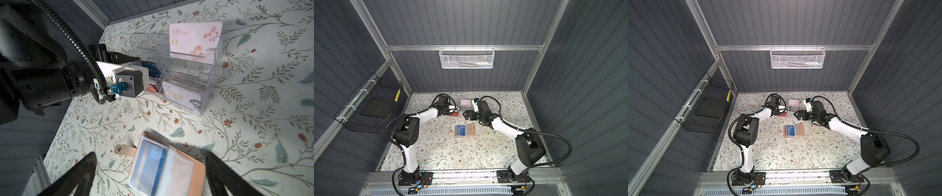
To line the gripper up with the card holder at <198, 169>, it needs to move 3 inches right.
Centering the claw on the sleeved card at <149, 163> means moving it 0 inches left and 5 inches down.
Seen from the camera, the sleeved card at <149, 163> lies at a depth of 9 inches.
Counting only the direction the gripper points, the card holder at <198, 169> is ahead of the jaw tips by 2 inches.
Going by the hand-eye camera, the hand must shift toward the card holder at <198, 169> down.
